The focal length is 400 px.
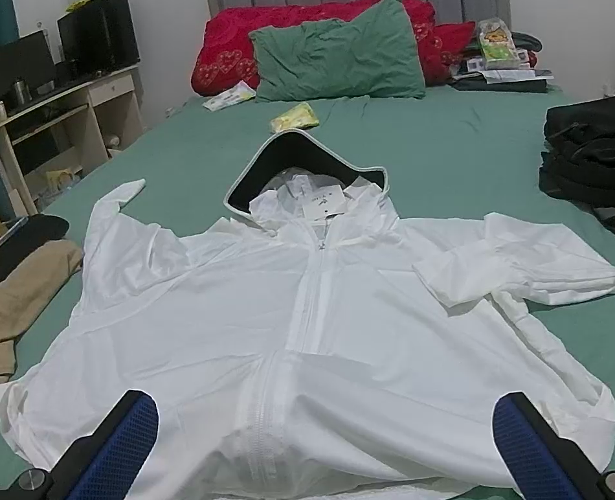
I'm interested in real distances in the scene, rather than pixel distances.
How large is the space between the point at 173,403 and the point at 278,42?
137.8 cm

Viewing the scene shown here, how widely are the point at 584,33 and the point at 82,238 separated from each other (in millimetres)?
2359

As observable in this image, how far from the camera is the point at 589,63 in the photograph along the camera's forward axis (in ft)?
5.267

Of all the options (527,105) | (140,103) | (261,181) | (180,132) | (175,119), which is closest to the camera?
(261,181)

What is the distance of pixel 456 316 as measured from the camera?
0.362 metres

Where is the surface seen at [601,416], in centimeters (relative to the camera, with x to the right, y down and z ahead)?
(22.4, 12.2, 22.4)

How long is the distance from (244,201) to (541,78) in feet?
3.831

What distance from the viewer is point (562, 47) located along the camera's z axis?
160.5 cm

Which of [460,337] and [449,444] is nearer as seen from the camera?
[449,444]

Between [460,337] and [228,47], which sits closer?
[460,337]

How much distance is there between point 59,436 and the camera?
289 mm

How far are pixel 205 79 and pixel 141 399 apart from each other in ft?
5.458

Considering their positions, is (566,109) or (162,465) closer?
(162,465)

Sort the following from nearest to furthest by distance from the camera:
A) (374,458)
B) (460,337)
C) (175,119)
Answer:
(374,458)
(460,337)
(175,119)

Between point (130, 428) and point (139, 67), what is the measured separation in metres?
2.375

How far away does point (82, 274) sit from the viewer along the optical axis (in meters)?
0.535

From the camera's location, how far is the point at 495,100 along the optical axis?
3.493 ft

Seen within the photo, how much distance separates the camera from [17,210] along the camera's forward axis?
1.430 metres

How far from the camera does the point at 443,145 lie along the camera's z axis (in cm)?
76.5

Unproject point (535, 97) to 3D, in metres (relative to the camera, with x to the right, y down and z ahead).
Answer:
(0.736, -0.517, 1.090)

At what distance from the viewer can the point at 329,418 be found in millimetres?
230

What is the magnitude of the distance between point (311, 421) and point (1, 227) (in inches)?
70.12

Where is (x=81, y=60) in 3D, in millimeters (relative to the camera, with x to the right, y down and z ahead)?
(-1224, -1043, 1735)
